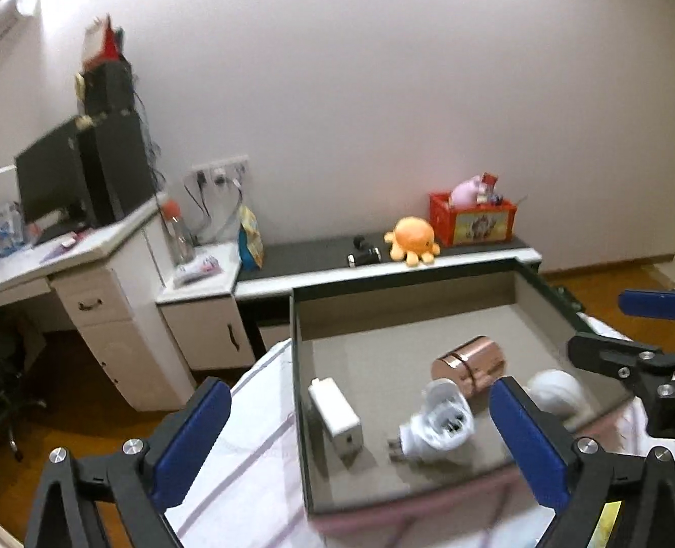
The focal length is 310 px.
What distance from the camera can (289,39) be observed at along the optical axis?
92.2 centimetres

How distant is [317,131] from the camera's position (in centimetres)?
112.1

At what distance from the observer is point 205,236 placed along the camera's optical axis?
4.150ft

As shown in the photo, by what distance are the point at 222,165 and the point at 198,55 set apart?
481 mm

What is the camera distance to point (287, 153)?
3.782ft

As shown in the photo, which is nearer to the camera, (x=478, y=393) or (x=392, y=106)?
(x=478, y=393)

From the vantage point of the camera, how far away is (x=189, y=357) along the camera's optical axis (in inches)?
44.01

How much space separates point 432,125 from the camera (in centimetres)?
114.2

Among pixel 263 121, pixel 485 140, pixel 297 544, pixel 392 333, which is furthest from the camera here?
pixel 485 140

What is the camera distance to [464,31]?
36.54 inches

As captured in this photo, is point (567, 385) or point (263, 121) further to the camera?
point (263, 121)

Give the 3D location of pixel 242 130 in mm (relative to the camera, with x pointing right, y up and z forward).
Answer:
(-373, 557, 1086)

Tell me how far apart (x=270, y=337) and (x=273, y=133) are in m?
0.771

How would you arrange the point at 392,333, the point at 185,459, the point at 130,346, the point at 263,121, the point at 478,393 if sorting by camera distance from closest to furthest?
the point at 185,459, the point at 478,393, the point at 392,333, the point at 130,346, the point at 263,121

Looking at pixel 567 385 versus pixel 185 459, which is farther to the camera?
pixel 567 385

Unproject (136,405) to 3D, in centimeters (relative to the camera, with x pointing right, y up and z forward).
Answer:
(-85.2, -52.9, 102.6)

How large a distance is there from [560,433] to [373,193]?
126.9cm

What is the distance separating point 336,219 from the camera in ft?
4.301

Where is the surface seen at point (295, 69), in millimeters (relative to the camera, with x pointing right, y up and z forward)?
(-167, 766, 988)

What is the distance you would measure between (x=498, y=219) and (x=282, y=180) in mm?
887

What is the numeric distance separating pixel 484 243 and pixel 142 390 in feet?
4.909

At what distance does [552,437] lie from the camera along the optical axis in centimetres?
6.1

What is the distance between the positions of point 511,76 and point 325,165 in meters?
0.942
